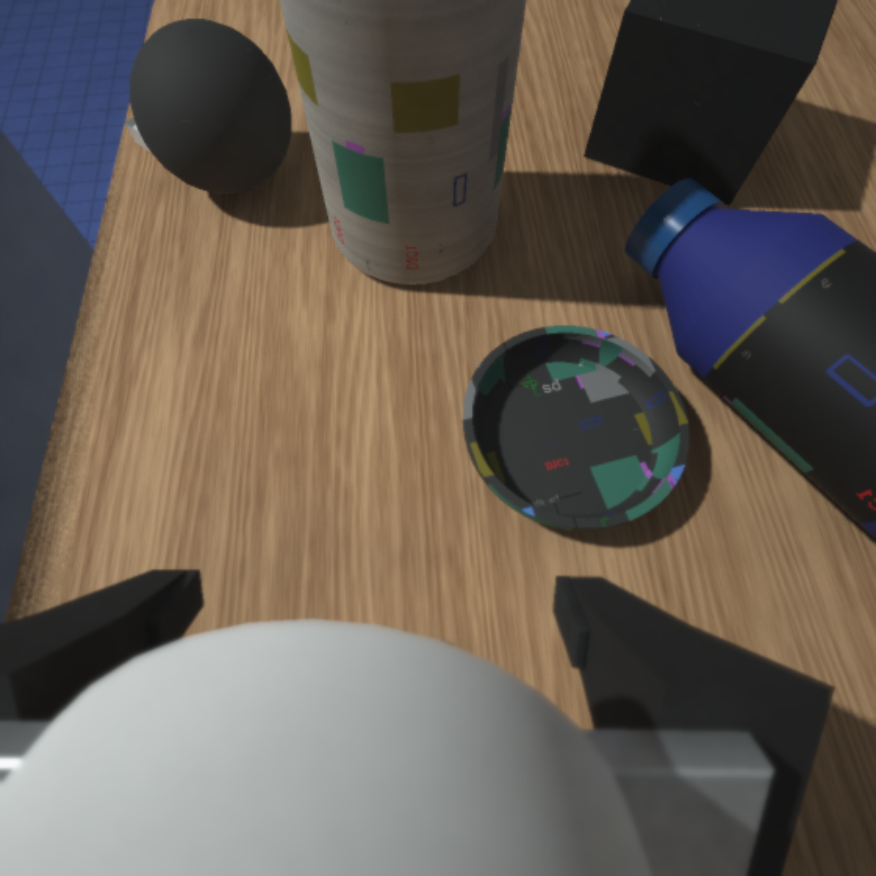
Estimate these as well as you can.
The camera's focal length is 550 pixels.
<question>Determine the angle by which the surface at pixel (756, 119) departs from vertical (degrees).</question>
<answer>0</answer>
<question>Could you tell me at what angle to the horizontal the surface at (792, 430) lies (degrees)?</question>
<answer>88</answer>
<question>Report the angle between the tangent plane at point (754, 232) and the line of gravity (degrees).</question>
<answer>57</answer>
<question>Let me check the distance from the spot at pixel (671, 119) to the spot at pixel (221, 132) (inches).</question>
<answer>6.6</answer>
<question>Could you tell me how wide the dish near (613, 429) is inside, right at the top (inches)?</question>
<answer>2.5</answer>
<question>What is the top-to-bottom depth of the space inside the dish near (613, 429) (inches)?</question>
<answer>0.5</answer>
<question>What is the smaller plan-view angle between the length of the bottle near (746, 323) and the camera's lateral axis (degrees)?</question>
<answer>54</answer>
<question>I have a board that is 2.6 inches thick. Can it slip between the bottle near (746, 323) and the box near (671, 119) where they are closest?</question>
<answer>No.</answer>
